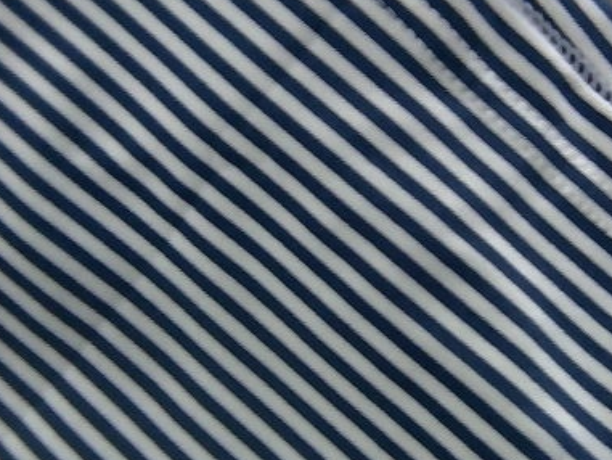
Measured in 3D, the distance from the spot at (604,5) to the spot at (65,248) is 12.8 cm.
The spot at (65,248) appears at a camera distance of 16.9 cm.
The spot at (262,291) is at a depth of 16.2 cm.
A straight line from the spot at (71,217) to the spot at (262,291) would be 4.5 cm long.
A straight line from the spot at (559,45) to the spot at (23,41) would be 11.8 cm long.
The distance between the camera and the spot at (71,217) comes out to 16.9 cm.
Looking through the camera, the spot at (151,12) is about 17.3 cm away.
